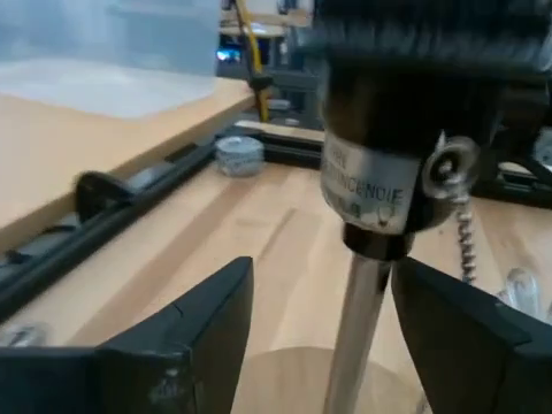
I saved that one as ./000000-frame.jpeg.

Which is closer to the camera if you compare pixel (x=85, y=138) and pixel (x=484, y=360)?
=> Pixel (x=484, y=360) is closer to the camera.
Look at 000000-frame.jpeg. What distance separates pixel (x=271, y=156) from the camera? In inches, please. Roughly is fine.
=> Roughly 20 inches from the viewpoint.
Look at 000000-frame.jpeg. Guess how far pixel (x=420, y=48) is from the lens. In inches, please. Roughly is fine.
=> Around 3 inches.
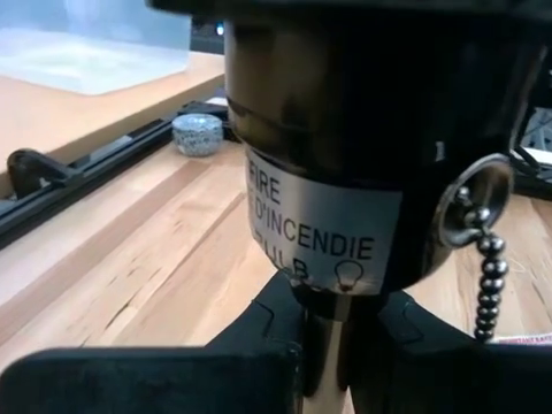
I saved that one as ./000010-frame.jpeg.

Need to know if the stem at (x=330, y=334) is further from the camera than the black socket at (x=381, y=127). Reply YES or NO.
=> YES
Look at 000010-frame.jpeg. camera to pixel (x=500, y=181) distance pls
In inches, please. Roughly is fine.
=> Pixel (x=500, y=181) sits about 2 inches away.
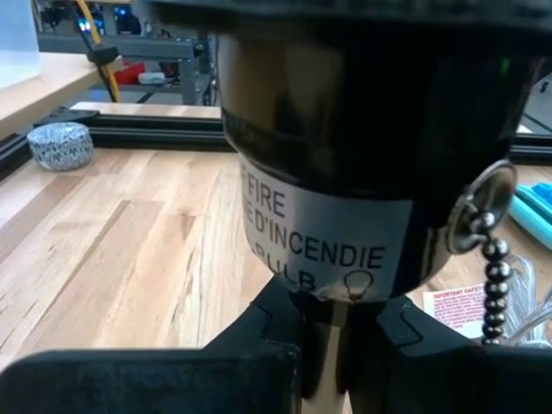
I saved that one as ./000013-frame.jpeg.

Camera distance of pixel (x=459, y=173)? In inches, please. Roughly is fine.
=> Somewhere near 2 inches.
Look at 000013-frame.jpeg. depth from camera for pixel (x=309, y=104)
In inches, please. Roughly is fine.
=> It's 2 inches away.
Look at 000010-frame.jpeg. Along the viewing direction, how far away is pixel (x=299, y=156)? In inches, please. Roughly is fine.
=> Roughly 2 inches from the viewpoint.
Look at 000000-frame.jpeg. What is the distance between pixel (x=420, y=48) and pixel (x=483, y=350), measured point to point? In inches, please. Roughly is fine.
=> Straight line: 2 inches.
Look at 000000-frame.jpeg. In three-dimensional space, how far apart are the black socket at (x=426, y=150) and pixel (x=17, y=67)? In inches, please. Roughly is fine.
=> Best guess: 29 inches.
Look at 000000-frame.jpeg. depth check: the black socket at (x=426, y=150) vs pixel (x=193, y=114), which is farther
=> Pixel (x=193, y=114) is deeper.
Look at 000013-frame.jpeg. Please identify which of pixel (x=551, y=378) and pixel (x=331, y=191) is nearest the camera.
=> Pixel (x=551, y=378) is closer to the camera.
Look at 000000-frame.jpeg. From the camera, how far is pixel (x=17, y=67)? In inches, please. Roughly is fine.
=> Around 25 inches.
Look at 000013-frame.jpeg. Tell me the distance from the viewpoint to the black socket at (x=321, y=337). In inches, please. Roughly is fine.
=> Around 3 inches.
